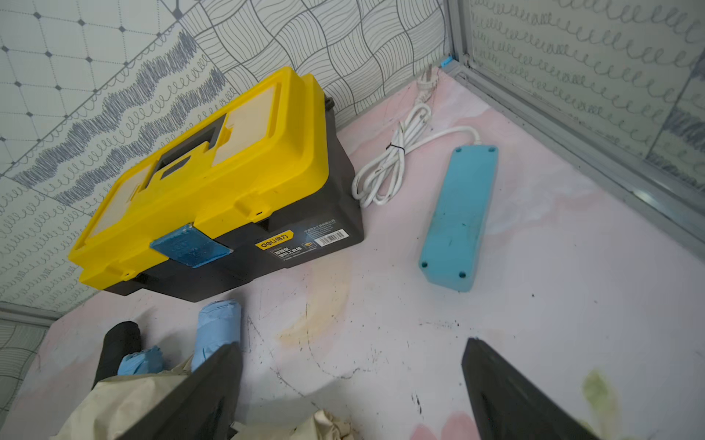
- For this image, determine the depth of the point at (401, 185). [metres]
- Roughly 0.36 m
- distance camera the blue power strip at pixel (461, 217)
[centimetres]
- Roughly 26 cm
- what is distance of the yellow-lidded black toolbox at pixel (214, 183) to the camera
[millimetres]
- Roughly 229 mm
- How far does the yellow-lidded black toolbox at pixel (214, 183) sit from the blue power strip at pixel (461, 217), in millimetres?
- Roughly 247 mm
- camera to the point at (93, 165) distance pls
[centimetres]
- Roughly 46 cm
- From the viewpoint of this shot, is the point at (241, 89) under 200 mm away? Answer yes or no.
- No
